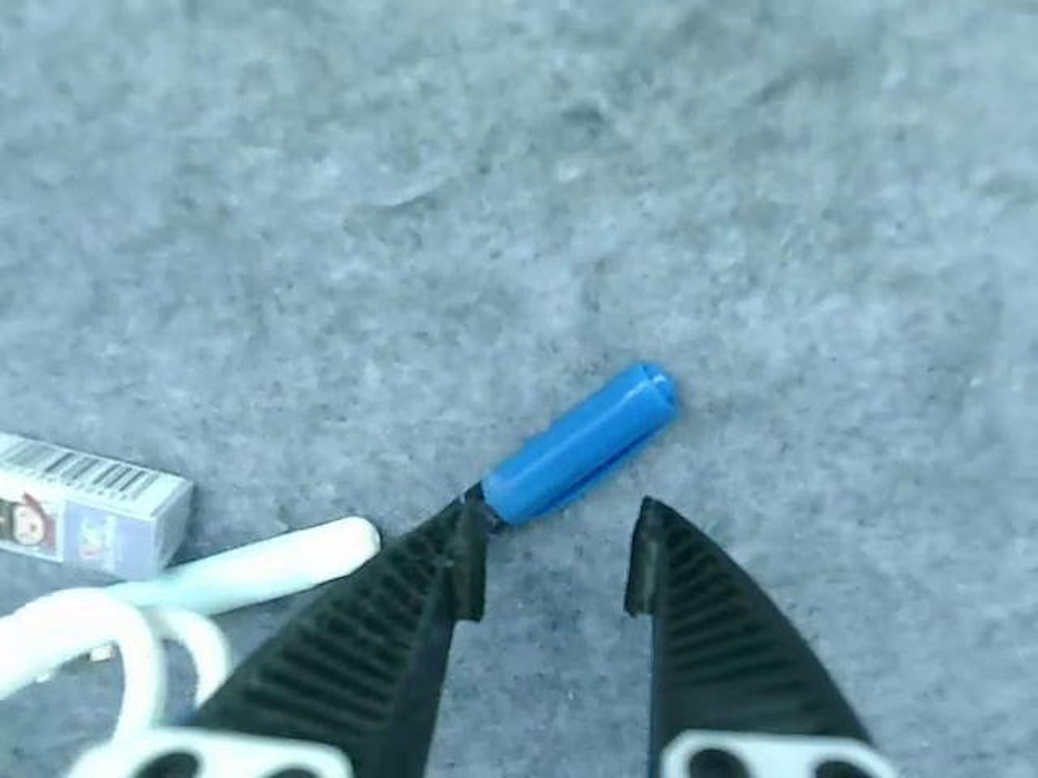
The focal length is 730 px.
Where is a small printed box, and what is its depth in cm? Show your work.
Position in the image: (91, 504)
Edge pixels: (73, 565), (99, 456)
Apparent size = sqrt((99 - 73)**2 + (565 - 456)**2) = 112 px
Real size ~ 2.3 cm
Depth = focal length * real size / apparent size = 730 * 2.3 / 112 = 15.0 cm
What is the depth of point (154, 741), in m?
0.07
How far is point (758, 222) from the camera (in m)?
0.13
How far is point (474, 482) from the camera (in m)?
0.16
